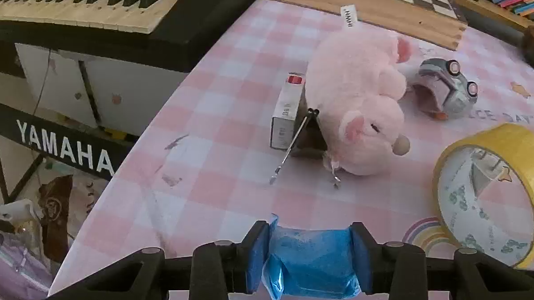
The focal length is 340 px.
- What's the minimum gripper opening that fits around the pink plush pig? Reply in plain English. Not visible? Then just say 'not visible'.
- The pink plush pig measures 6.5 centimeters across.
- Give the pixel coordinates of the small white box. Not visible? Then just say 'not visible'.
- (285, 117)
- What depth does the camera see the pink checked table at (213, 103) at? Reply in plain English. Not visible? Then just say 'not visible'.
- The distance from the camera to the pink checked table at (213, 103) is 26.1 centimeters.
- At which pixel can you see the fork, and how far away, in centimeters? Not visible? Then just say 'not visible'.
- not visible
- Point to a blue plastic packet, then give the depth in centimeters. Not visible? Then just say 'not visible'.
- (313, 266), 11.5 centimeters
